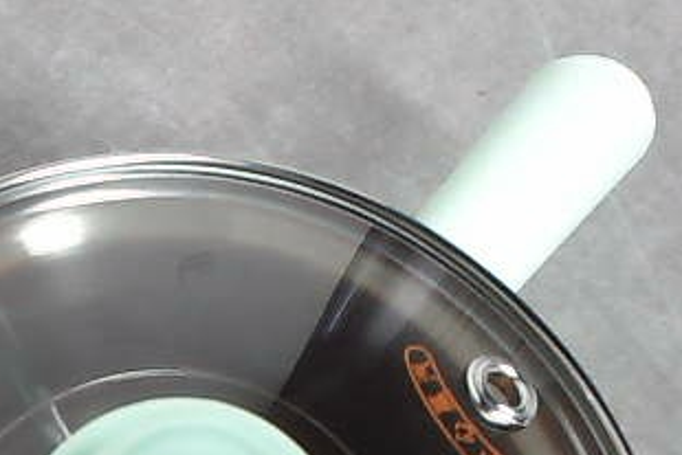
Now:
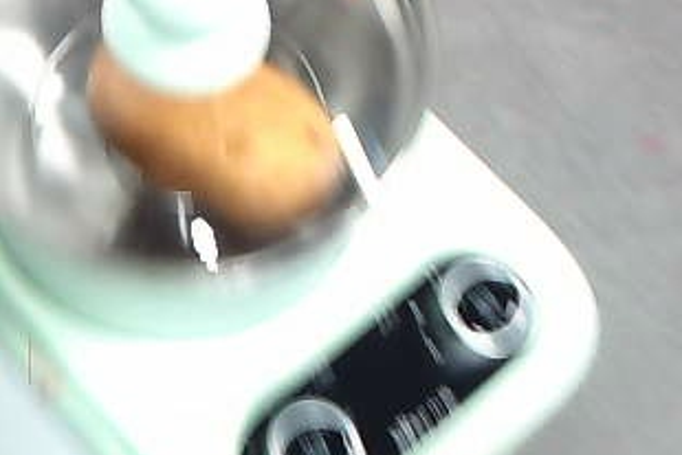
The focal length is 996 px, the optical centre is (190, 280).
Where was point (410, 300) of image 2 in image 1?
out of view
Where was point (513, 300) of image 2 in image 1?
out of view
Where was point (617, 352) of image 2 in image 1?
out of view
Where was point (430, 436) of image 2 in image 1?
out of view
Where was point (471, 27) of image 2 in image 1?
[569, 323]
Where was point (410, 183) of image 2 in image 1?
out of view
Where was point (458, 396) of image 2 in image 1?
out of view
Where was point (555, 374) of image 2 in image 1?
out of view
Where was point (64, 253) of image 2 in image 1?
out of view
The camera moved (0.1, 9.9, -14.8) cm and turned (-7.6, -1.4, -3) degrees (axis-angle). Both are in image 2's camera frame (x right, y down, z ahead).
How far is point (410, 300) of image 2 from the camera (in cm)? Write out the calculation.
Same point in image 1: out of view, so can't triangulate
Estimated depth ≈ 38.3 cm
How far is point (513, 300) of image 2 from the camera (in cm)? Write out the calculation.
Same point in image 1: out of view, so can't triangulate
Estimated depth ≈ 36.6 cm
